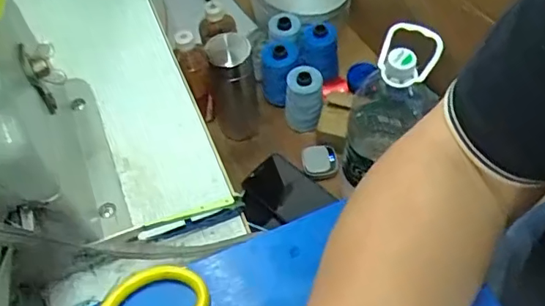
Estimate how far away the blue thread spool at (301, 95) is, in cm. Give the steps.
Edges: (305, 65), (301, 133)
Real size ≈ 11.5 cm
Apparent size = √((305 - 301)² + (133 - 65)²) = 68 px
Focal length ≈ 540 px
Distance = focal length · real size / apparent size = 540 · 11.5 / 68 = 91.3 cm
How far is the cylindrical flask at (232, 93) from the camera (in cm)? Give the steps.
Edges: (224, 32), (241, 141)
Real size ≈ 17.8 cm
Apparent size = √((241 - 224)² + (141 - 32)²) = 110 px
Distance = focal length · real size / apparent size = 540 · 17.8 / 110 = 87.4 cm
